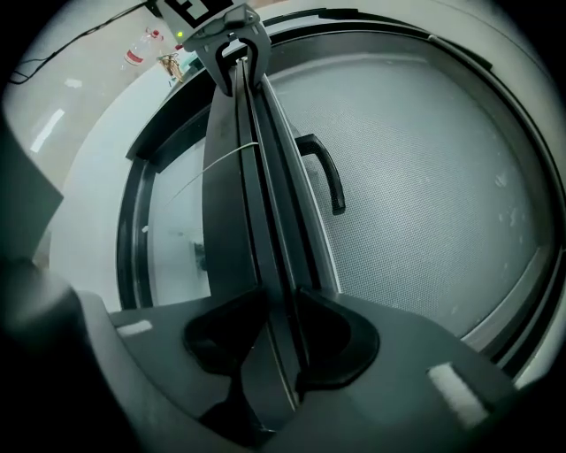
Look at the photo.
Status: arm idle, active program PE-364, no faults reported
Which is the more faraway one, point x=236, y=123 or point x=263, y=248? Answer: Point x=236, y=123
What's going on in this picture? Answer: A fisheye view shows gripper jaws in front of a dark frame with a grey mesh panel, with another gripper-like device at the top.
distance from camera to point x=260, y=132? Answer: 12.4 cm
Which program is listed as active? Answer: PE-364
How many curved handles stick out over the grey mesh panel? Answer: There is one curved handle.
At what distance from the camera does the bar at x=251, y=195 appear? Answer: 11.3 cm
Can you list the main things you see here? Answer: Gripper jaws, dark frame, mesh panel, curved handle, clear bottle, cable
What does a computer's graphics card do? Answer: It renders the images that are shown on the display.
